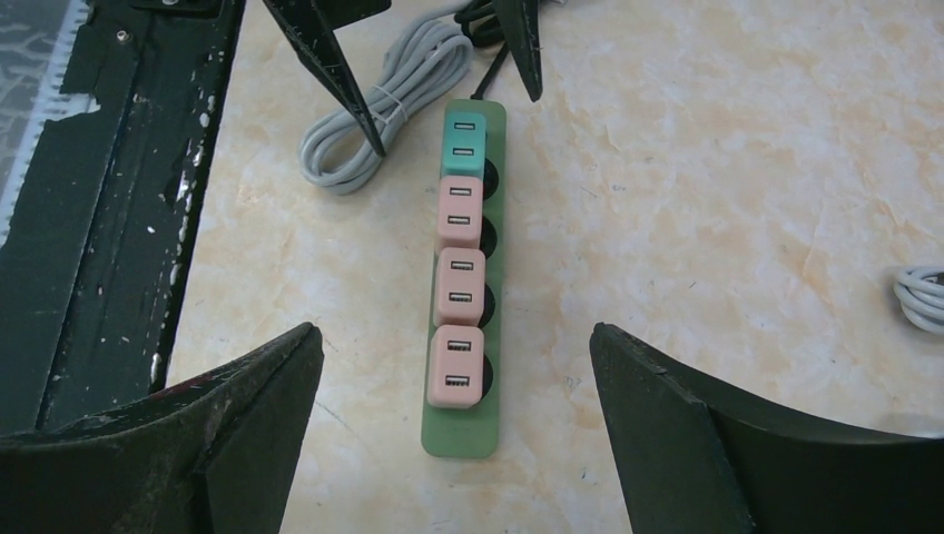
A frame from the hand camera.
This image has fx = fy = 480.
With x forward, y right, z up as the camera axes, give the position of the teal plug relative to the gripper's fingertips in millimeters. -> (143, -1, 105)
If the gripper had to move its fingertip point to the green socket strip, what x, y, z displacement in millimeters along the camera axes (x forward, y right, z up) would that be? -> (138, -3, -76)
